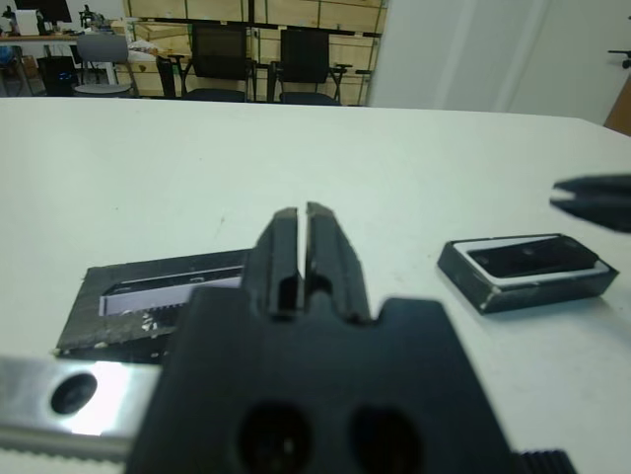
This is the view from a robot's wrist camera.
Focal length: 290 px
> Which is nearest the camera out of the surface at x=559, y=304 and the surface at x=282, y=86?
The surface at x=559, y=304.
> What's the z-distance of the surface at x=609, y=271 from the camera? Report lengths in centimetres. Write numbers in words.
Nineteen centimetres.
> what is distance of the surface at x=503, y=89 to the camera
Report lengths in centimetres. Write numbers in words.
Two hundred thirty centimetres.
